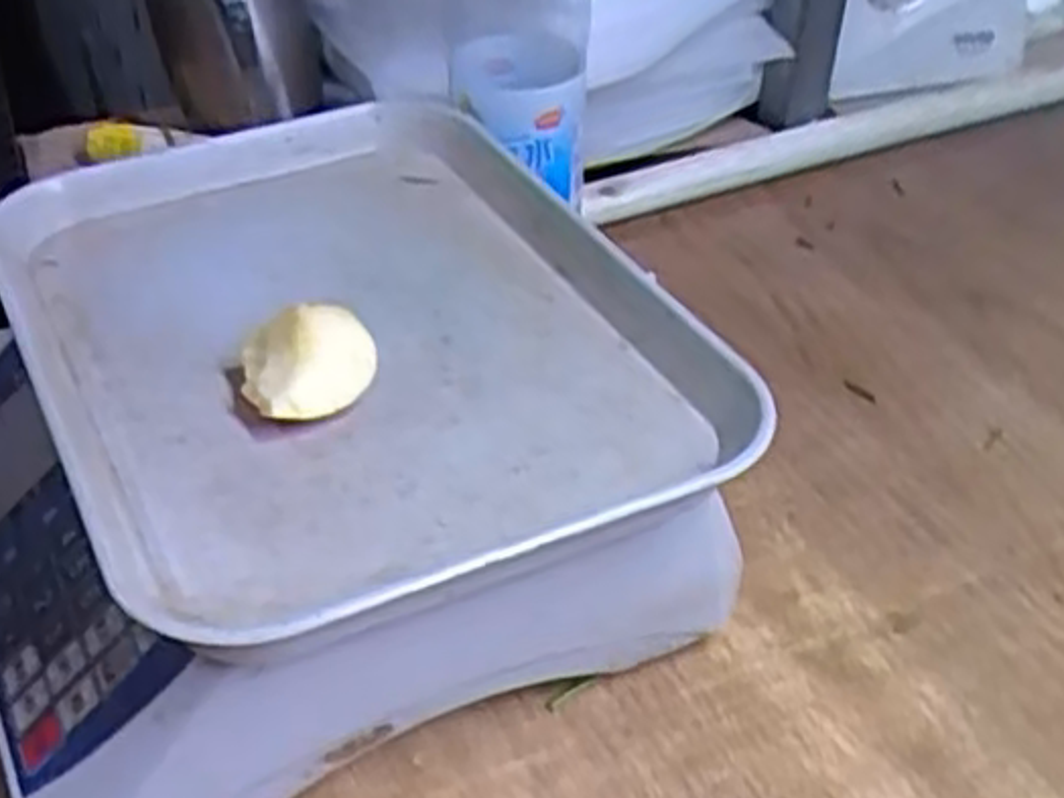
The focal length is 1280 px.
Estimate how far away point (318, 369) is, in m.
0.409
